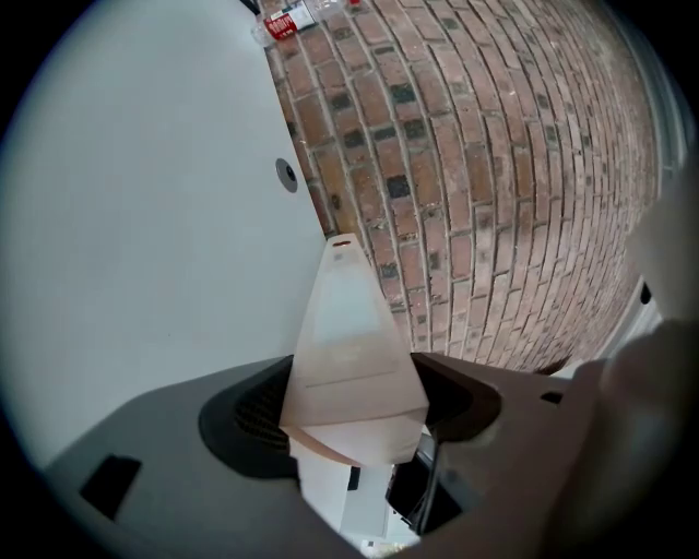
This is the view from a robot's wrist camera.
point (318, 161) vs point (287, 176) depth delta: 5.1 cm
point (292, 133)–point (453, 328) distance: 64.2 cm
farther from camera (point (453, 328) vs point (239, 236)): point (453, 328)
3D distance between point (239, 236) and point (318, 161): 23.8 cm
point (292, 133) distance to camera: 26.0 cm
